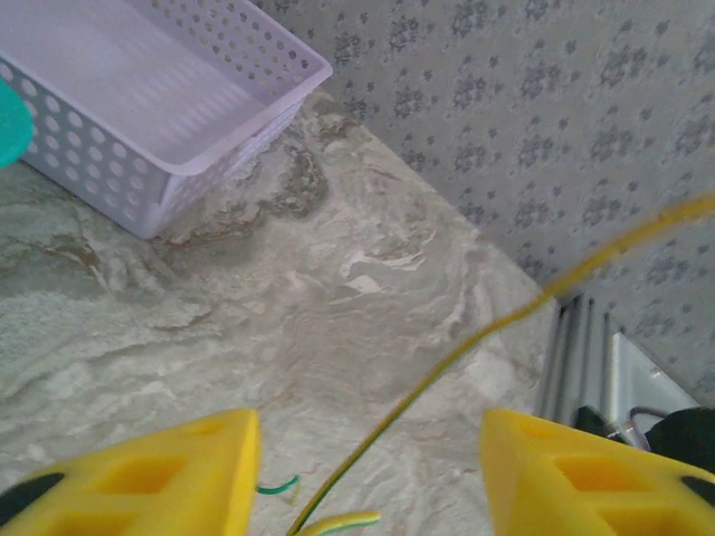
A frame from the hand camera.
To end up at the teal basket @ column 18, row 140, does the lilac lattice plastic basket @ column 152, row 95 have to move farther from the camera or closer to it?
Answer:
closer
Which horizontal direction must the teal basket @ column 18, row 140 itself travel to be centred in the picture?
Answer:
right
Left or right: which lateral move takes the gripper toward the lilac lattice plastic basket @ column 152, row 95?
Answer:
left
